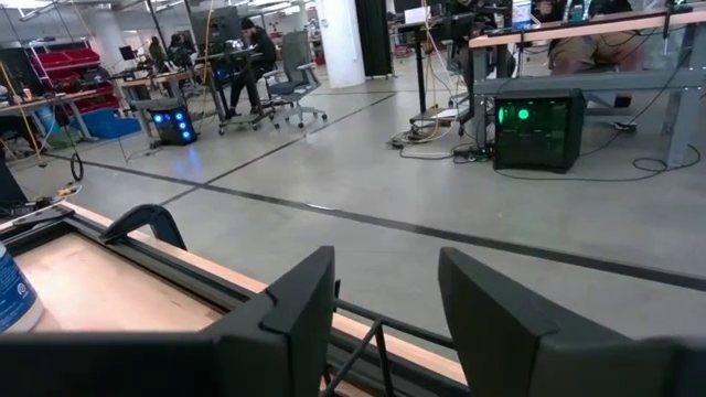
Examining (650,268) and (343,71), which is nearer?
(650,268)

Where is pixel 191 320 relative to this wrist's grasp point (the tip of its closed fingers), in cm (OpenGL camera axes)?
(-14.4, -8.1, -18.5)

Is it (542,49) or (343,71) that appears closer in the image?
(542,49)

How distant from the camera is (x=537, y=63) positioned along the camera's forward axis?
8.482ft

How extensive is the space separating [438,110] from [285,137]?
169.7cm

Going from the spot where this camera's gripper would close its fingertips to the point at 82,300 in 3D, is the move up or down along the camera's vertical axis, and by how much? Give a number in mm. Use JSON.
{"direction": "down", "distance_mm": 79}

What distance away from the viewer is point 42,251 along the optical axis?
45.4 cm

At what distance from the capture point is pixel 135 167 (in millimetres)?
3904

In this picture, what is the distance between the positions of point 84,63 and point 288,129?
343.8 centimetres

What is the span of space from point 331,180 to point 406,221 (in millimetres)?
898

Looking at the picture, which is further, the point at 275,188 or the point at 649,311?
the point at 275,188

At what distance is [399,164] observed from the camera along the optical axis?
111.48 inches

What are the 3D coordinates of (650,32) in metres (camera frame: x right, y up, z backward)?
(1.833, 1.030, -2.192)

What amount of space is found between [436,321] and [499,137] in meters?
1.563

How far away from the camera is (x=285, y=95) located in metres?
4.283

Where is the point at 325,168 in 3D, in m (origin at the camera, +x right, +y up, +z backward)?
(-0.225, 0.264, -3.008)

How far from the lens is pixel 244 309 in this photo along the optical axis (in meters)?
0.068

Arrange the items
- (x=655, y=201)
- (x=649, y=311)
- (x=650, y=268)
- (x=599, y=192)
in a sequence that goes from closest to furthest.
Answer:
(x=649, y=311) < (x=650, y=268) < (x=655, y=201) < (x=599, y=192)

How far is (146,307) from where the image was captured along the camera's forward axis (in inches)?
12.63

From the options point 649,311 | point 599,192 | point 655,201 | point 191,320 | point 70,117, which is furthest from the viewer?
point 70,117

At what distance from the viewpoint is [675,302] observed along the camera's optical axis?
1.241 m

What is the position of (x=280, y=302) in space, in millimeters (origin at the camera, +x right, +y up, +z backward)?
(-14, -20, -70)

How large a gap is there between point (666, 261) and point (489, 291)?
1838 millimetres

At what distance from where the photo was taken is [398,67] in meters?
6.534

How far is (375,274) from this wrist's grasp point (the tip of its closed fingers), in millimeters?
1592

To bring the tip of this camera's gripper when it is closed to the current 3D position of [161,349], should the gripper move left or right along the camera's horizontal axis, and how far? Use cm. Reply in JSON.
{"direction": "left", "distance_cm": 2.9}

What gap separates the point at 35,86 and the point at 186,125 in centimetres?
251.7
